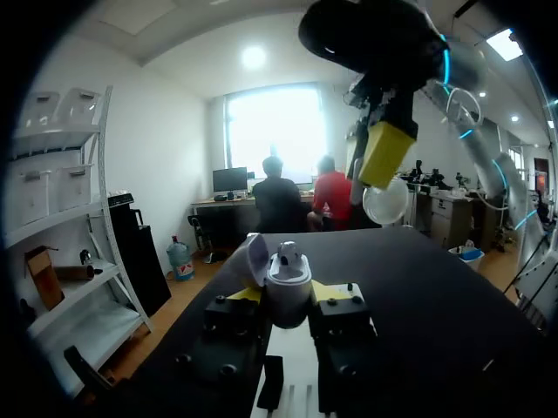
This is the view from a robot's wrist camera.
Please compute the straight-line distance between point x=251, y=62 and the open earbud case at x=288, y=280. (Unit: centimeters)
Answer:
About 262.3 centimeters.
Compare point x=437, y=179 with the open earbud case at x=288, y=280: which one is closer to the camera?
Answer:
The open earbud case at x=288, y=280.
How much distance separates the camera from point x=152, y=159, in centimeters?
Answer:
About 158.9 centimeters.
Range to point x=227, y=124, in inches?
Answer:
About 107.6 inches.
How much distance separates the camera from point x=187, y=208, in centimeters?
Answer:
About 224.5 centimeters.
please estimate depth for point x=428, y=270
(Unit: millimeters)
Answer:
About 331 millimeters.
